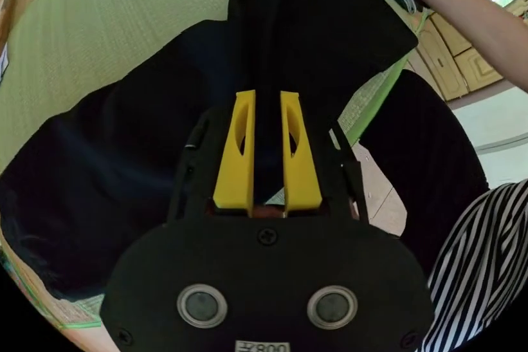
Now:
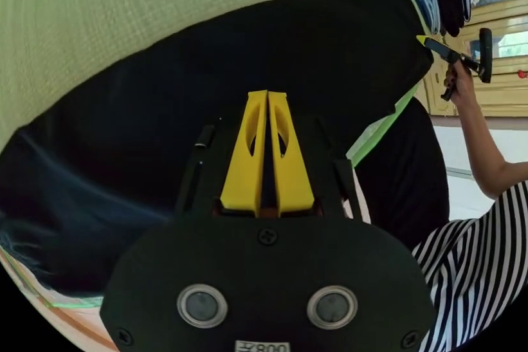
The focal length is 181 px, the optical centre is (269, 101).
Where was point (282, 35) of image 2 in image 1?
[262, 32]
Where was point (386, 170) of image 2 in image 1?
[398, 141]
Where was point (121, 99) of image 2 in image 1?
[142, 89]
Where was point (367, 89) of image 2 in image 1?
[349, 64]
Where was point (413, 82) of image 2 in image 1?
[398, 56]
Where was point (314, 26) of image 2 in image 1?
[287, 23]
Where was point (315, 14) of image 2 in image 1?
[287, 15]
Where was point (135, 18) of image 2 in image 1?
[149, 37]
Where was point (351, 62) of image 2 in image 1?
[327, 44]
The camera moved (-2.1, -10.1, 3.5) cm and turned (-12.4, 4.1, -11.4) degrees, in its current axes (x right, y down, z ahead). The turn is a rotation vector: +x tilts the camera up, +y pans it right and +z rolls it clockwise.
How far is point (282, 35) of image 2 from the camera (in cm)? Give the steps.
Same point in image 1: (262, 32)
Lens distortion: small
With the camera's turn undone = (262, 32) rotated by (12.4, -4.1, 11.4) degrees = (267, -19)
Shift in y = -19 - 35 = -54 px
Pixels from centre = -19 - 101 = -120 px
Depth = (focal length · move down - pixels from centre · move ahead) / shift = (181 · (-10.1) - (-120) · 3.5) / (-54) = (-1828.1 - (-420)) / (-54) = -1408.1 / (-54) = 26.1 cm
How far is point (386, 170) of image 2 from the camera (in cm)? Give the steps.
Same point in image 1: (398, 141)
Lens distortion: too large to triangulate
Depth by eye ≈ 37.6 cm
